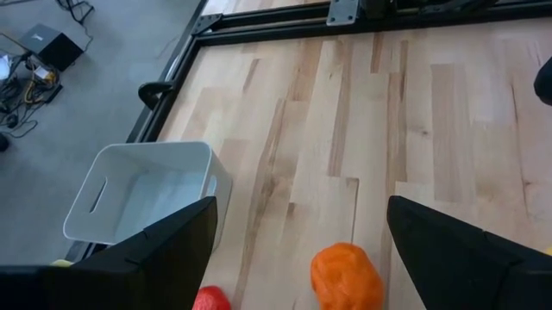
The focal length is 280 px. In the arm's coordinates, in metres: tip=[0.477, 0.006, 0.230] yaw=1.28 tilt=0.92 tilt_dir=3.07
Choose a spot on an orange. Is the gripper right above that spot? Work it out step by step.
Orange: at (347, 275)
Where the gripper would land: (343, 273)
Gap right in the image ≈ 0.002 m
Gap up in the image ≈ -0.001 m
Image right, in the arm's axes = (cos(yaw), sin(yaw)) = (cos(1.28), sin(1.28)) = (0.287, 0.958)
Image up, in the arm's axes = (-sin(yaw), cos(yaw)) = (-0.958, 0.287)
Move = gap right × image right + gap up × image up = 0.002 × (0.287, 0.958) + (-0.001) × (-0.958, 0.287) = (0.002, 0.002) m
New position = tip + move = (0.477, 0.006) + (0.002, 0.002) = (0.479, 0.008) m
Length of the move = √(0.002² + 0.002²) = 0.003 m
Lined up (within 0.02 m)? 0.003 < 0.02, so yes
